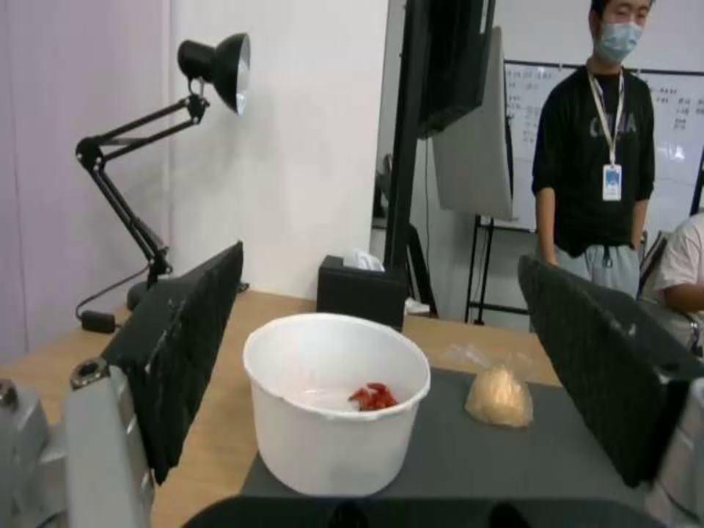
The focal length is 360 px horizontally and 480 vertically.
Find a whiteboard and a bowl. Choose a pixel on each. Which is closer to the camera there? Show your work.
Whiteboard: pixel (678, 92), depth ≈ 257.6 cm
Bowl: pixel (326, 448), depth ≈ 36.5 cm
Compare the depths: 36.5 < 257.6
Closer to the camera: bowl
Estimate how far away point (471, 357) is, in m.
0.738
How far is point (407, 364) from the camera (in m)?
0.499
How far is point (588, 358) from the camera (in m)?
0.097
